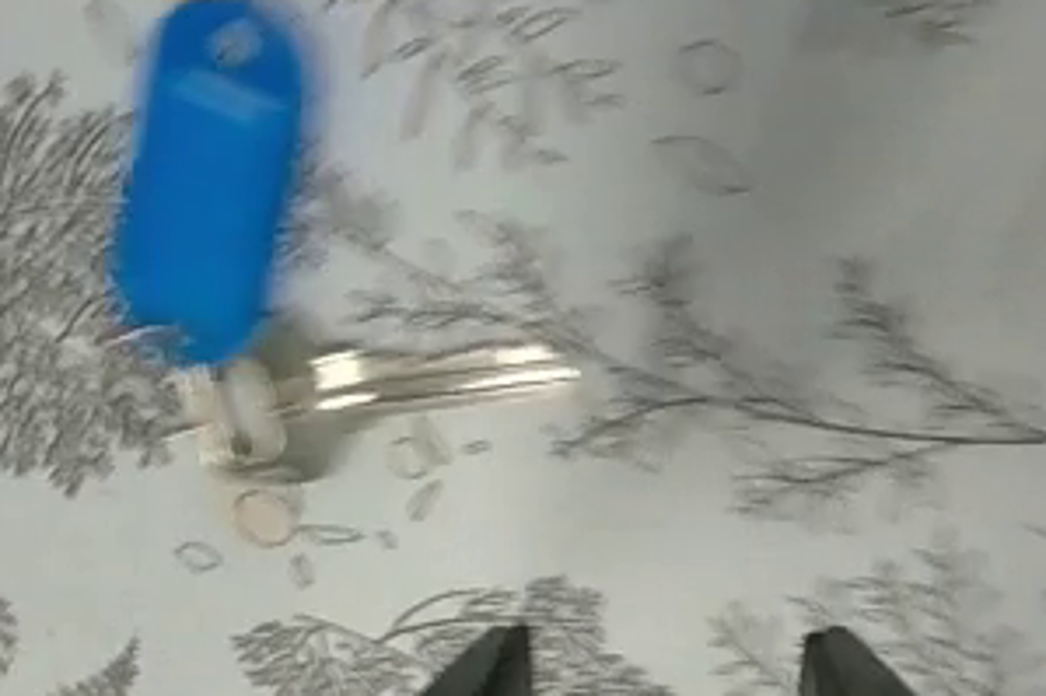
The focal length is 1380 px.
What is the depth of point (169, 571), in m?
0.205
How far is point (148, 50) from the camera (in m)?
0.171
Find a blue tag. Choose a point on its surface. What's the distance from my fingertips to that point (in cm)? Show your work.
Where the fingertips would meet: pixel (670, 652), depth ~ 14.9 cm
Blue tag: pixel (225, 89), depth ~ 16.8 cm
Ahead = object depth - fingertip depth = 16.8 - 14.9 = 1.9 cm
Right of the fingertips ~ -5.5 cm
Down from the fingertips ~ -6.7 cm
Total distance = sqrt(ahead**2 + right**2 + down**2) = sqrt(1.9**2 + (-5.5)**2 + (-6.7)**2) = 8.9 cm
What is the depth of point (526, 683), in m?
0.140
